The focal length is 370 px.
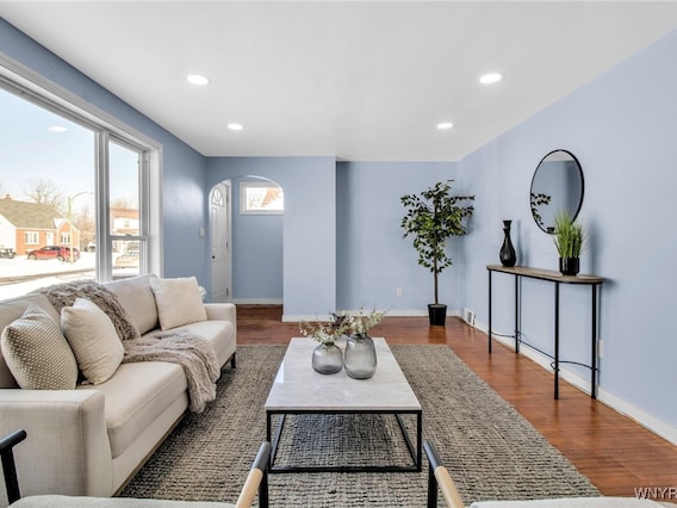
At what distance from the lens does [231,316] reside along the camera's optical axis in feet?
10.5

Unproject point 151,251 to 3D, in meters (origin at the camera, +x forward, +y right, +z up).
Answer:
(3.69, -1.92, 0.03)

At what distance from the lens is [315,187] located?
198 inches

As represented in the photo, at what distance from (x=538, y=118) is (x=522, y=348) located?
7.20 ft

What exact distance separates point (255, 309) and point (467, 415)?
166 inches

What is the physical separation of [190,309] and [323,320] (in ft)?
7.64

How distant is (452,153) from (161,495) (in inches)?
189

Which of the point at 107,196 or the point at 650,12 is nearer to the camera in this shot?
the point at 650,12

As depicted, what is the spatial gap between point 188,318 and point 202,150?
2.66 metres

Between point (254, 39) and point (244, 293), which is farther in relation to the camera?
point (244, 293)

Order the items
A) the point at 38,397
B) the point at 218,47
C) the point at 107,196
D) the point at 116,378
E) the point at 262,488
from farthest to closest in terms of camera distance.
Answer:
the point at 107,196 → the point at 218,47 → the point at 116,378 → the point at 38,397 → the point at 262,488

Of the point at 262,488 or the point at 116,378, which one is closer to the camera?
the point at 262,488

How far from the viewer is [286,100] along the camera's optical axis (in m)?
3.05

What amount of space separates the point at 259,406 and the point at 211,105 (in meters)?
2.48

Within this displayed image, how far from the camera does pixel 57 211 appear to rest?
2.50 metres

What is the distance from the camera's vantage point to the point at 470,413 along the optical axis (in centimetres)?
241

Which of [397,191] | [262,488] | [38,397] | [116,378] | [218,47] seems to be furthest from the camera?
[397,191]

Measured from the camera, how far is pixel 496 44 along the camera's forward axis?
2.21 m

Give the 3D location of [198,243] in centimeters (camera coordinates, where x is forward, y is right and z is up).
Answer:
(472, -184, 13)

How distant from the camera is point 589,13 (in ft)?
6.35

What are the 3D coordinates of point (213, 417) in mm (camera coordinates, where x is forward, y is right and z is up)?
(2298, -796, -1043)

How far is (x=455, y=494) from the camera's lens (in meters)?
0.90

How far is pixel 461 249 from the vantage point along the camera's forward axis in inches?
210
